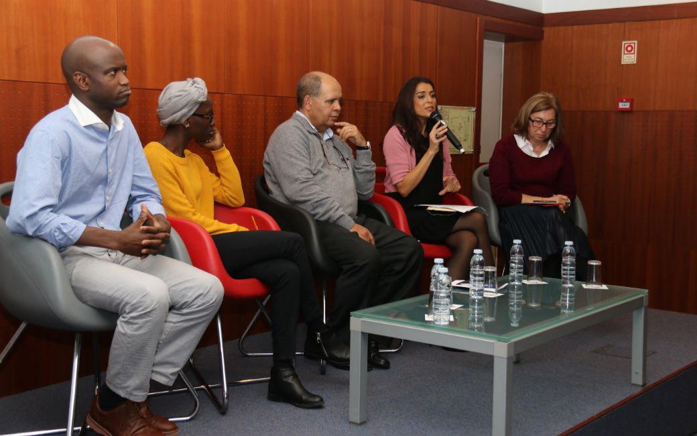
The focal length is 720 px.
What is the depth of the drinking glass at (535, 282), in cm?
346.1
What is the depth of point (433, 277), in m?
2.791
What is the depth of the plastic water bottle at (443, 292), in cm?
267.8
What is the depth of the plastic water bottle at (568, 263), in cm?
337.7
